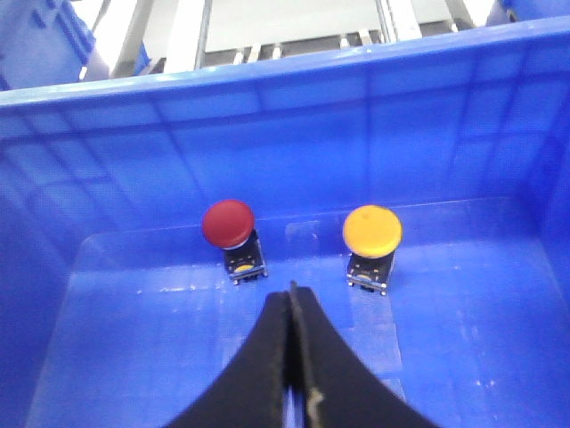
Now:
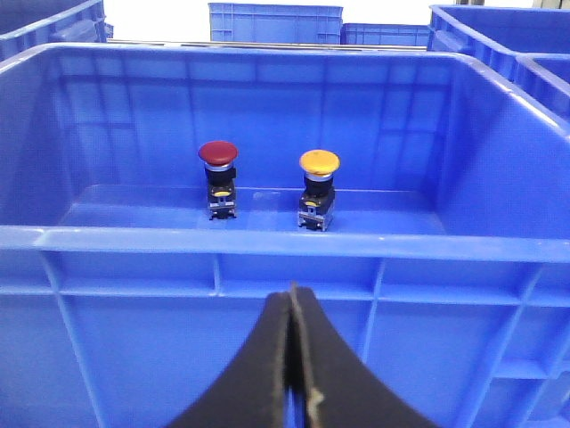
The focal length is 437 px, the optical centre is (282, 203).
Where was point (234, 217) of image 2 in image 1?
[265, 276]
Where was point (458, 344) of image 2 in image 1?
out of view
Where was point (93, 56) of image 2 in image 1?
[21, 114]
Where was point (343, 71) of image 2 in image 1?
[398, 78]
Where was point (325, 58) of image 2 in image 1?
[367, 65]
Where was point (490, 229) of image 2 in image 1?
out of view
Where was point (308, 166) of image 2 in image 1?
[356, 246]
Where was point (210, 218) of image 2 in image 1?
[236, 283]
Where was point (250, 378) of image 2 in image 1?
on the gripper
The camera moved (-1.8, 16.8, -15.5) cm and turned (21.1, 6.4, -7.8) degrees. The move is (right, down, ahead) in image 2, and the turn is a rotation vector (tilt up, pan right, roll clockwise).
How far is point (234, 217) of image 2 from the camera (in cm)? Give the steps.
Match in image 1: (265, 276)
Lens distortion: small
Without the rotation = (265, 276) rotated by (-21.1, -6.4, 7.8) degrees = (186, 456)
Parallax in y = 456 - 217 = 239 px
Pixels from centre = 456 - 203 = 253 px
Depth = (focal length * move down - pixels from centre * move ahead) / parallax = (437 * 16.8 - 253 * (-15.5)) / 239 = (7341.6 - (-3921.5)) / 239 = 11263.1 / 239 = 47.1 cm
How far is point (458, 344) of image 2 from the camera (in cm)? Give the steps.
Match in image 1: out of view, so can't triangulate
Estimated depth ~ 21.5 cm
